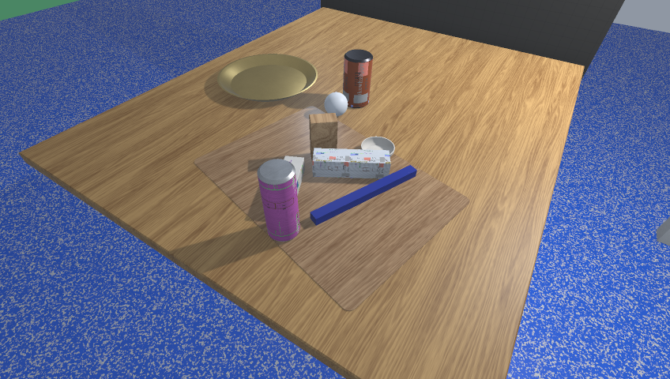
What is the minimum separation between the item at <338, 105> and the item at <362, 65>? 18 mm.
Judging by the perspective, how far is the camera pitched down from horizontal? 44°.
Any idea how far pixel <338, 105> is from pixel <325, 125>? 160 mm.
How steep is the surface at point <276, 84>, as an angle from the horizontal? 0°.
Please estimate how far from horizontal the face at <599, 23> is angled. 90°.
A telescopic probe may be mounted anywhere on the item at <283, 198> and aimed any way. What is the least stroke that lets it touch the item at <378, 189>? 23 mm.
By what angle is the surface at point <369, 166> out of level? 88°.
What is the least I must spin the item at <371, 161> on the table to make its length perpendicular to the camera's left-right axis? 90°.
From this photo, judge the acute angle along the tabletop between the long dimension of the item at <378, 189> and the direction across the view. 34°.
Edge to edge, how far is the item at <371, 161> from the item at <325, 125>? 5 mm.
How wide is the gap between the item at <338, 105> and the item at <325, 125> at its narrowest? 114 mm.
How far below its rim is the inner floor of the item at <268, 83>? 19 mm.
